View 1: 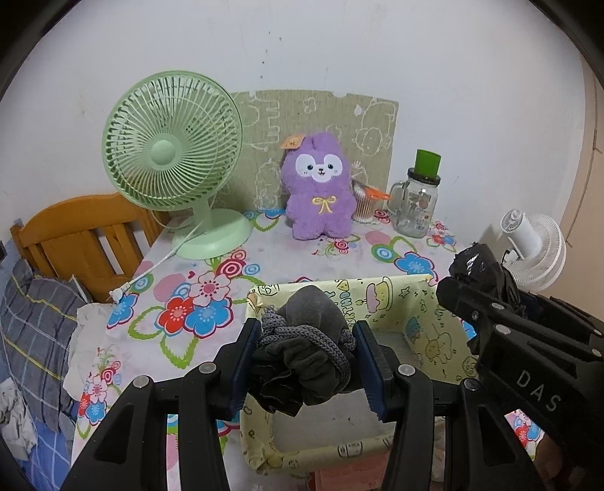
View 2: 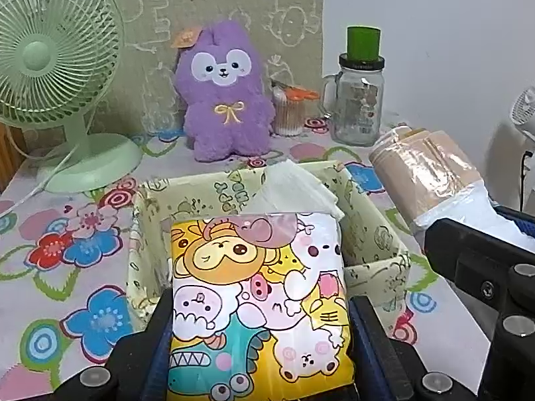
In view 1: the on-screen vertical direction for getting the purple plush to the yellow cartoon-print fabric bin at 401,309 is down
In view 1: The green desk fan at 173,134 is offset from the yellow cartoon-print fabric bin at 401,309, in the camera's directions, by 28.0 cm left, 21.8 cm up and 2.5 cm back.
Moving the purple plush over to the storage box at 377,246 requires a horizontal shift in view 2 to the right.
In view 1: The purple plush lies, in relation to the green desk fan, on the right side of it in the image.
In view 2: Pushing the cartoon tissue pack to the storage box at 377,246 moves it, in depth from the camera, farther
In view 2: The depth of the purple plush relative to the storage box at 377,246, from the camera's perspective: farther.
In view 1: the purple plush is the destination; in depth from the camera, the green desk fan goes farther
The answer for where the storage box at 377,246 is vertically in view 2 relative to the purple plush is down.
